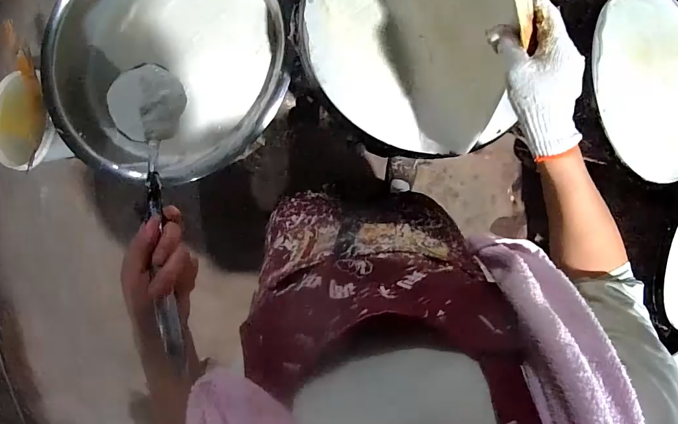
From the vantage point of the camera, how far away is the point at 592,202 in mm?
339

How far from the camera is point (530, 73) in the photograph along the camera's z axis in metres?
0.308

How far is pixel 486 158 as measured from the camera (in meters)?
1.370

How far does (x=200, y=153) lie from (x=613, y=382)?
0.799m

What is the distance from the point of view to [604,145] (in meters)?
0.611

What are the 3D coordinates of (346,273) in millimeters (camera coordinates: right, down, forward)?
(8, 62, 399)

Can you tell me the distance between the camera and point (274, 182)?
1.325 m

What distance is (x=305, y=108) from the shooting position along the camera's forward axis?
1351 mm

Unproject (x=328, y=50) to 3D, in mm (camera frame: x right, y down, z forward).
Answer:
(-15, -235, 552)

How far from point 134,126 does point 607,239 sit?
0.534m

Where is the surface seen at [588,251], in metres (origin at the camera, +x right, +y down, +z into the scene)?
(0.253, 0.041, 0.347)

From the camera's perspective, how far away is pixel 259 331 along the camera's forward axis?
0.336 metres

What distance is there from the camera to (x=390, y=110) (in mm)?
569

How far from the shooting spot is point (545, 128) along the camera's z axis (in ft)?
1.046

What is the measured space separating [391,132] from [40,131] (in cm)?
81.4

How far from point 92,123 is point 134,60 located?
16.6cm
